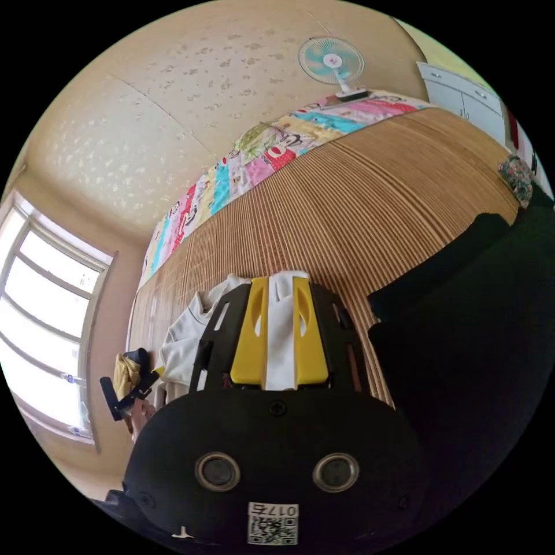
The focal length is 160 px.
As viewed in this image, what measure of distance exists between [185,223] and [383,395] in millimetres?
1168

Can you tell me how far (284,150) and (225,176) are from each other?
442 mm

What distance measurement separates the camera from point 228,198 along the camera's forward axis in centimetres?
70.3

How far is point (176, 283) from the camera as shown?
25.64 inches

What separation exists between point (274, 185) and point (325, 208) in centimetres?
27.4

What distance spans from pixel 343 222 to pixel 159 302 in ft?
2.849

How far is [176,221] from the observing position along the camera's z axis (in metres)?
1.058

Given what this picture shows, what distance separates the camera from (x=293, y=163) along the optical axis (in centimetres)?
54.2

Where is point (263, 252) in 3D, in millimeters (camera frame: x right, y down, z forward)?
(-33, -82, 435)

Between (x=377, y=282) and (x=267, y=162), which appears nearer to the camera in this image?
(x=377, y=282)

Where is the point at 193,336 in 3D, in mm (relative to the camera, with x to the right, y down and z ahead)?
(-243, 159, 424)

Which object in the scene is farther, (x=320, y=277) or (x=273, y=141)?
(x=273, y=141)

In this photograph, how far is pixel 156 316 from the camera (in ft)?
2.193

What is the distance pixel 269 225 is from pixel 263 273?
0.520ft

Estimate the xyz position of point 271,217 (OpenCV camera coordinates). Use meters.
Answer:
(-0.015, -0.199, 0.473)

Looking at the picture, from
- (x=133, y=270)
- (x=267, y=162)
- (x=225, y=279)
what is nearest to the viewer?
(x=225, y=279)

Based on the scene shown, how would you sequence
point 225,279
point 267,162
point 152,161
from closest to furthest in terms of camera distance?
point 225,279 < point 267,162 < point 152,161

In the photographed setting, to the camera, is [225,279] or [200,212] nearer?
[225,279]

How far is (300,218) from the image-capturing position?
0.408 metres

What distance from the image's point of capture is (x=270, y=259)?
0.408 metres

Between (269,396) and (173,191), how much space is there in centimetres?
180.1

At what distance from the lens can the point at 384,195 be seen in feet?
0.988

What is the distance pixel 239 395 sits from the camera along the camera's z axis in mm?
48
